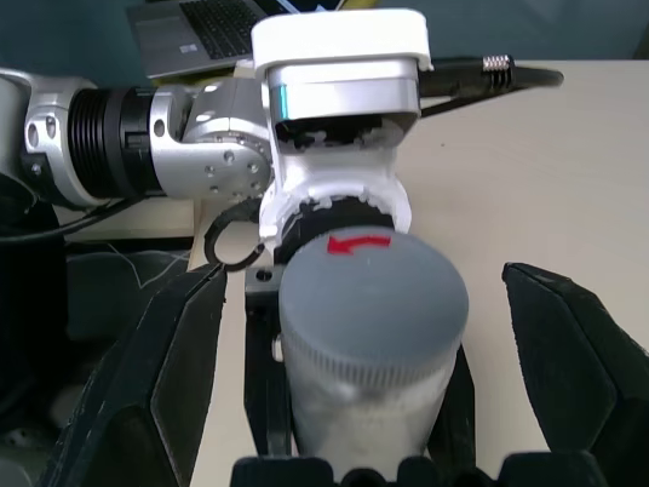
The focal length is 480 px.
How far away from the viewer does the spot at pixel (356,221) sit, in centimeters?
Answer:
About 18.4cm from the camera.
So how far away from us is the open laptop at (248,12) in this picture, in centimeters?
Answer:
It's 70.4cm away.
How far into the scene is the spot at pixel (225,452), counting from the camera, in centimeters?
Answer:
That's 26.3cm.
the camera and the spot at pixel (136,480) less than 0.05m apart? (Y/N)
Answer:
N.
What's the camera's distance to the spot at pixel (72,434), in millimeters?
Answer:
Roughly 71mm.
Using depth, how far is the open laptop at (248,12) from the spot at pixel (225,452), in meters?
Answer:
The distance is about 0.638m.
